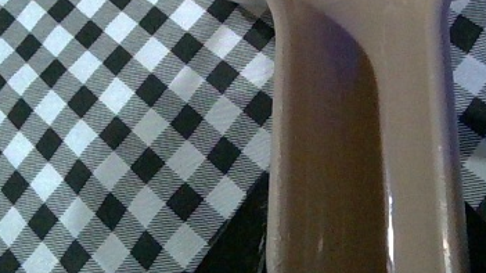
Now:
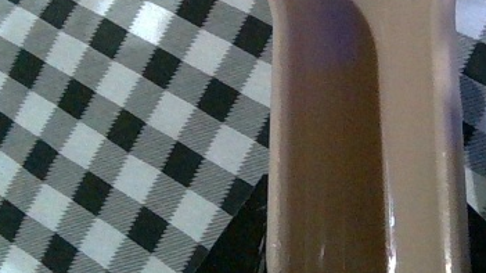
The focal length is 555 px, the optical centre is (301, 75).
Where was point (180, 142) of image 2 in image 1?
[155, 73]
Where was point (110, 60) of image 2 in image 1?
[120, 11]
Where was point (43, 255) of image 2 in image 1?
[38, 141]
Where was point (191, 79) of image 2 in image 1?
[173, 31]
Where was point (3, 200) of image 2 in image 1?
[20, 99]
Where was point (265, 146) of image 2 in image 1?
[213, 83]
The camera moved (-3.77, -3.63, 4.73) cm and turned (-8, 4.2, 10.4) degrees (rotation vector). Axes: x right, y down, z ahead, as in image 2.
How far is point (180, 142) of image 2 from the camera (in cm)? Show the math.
In image 1: (155, 73)
Lens distortion: small
Corrected for the turn = (155, 73) rotated by (8, -4.2, -10.4) degrees = (105, 26)
Disparity in y = 26 - 142 = -116 px
Pixels from centre = 26 - 75 = -49 px
Depth = (focal length * move down - pixels from centre * move ahead) / disparity = (555 * (-3.63) - (-49) * 4.73) / (-116) = (-2014.65 - (-231.77)) / (-116) = -1782.88 / (-116) = 15.4 cm
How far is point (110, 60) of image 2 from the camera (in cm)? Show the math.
In image 1: (120, 11)
Lens distortion: small
Corrected for the turn = (120, 11) rotated by (8, -4.2, -10.4) degrees = (53, -32)
Disparity in y = -32 - 60 = -92 px
Pixels from centre = -32 - 75 = -107 px
Depth = (focal length * move down - pixels from centre * move ahead) / disparity = (555 * (-3.63) - (-107) * 4.73) / (-92) = (-2014.65 - (-506.11)) / (-92) = -1508.54 / (-92) = 16.4 cm
